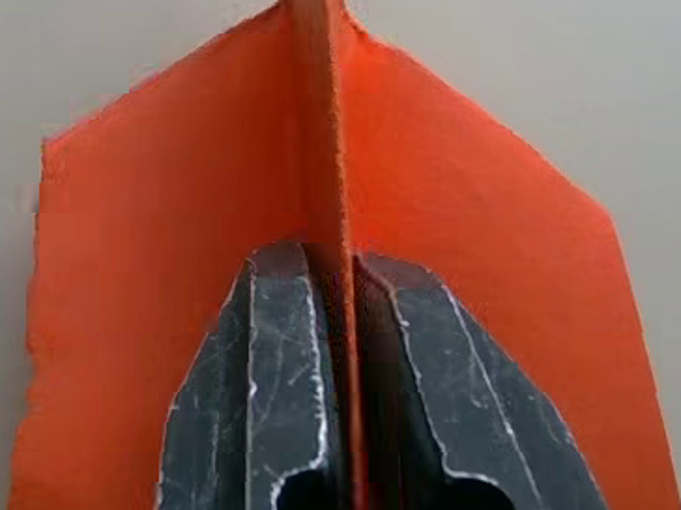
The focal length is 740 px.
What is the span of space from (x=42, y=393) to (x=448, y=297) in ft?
0.212

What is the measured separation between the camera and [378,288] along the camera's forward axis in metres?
0.080

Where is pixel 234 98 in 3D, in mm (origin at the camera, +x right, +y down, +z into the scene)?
(-18, -27, 123)

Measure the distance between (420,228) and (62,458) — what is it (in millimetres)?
65

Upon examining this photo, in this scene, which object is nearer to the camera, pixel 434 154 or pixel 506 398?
pixel 506 398

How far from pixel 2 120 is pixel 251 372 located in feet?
0.287

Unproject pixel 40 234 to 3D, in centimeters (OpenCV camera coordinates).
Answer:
(-4.9, -0.3, 11.7)

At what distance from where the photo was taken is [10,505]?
104 mm

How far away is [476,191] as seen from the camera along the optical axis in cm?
12.8

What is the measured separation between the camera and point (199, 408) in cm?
6.7

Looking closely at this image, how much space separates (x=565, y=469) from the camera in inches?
2.55

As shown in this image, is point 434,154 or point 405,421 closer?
point 405,421

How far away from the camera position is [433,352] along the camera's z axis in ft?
0.233

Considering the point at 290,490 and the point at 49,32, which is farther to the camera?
the point at 49,32

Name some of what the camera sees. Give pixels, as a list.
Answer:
- airplane [315,204]

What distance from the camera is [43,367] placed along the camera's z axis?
0.109m

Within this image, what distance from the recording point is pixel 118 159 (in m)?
0.121
